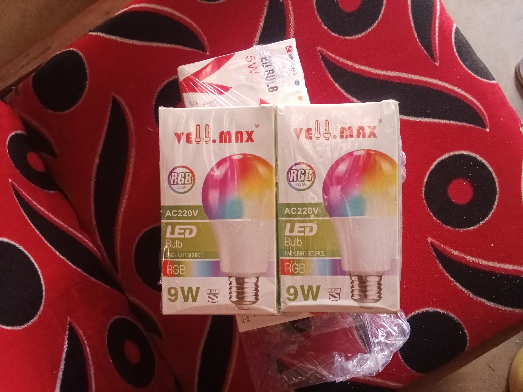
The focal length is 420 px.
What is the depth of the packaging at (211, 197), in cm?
26.2
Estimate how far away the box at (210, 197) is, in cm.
26.2
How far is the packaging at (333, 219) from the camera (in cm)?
25.9
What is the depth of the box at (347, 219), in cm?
25.9
